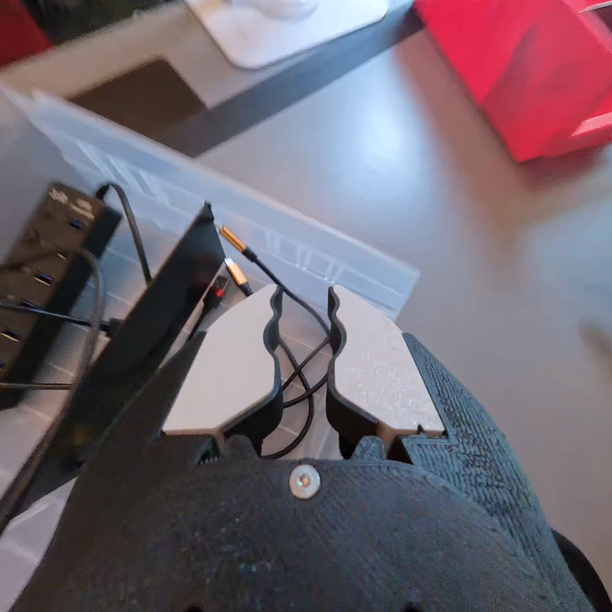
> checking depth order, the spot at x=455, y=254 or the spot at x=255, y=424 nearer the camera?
the spot at x=255, y=424
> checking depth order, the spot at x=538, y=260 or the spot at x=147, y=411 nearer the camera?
the spot at x=147, y=411
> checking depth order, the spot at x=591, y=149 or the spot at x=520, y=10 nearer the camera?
the spot at x=520, y=10
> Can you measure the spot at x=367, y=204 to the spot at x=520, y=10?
212 millimetres
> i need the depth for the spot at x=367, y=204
267 millimetres
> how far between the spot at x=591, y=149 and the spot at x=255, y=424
475 millimetres
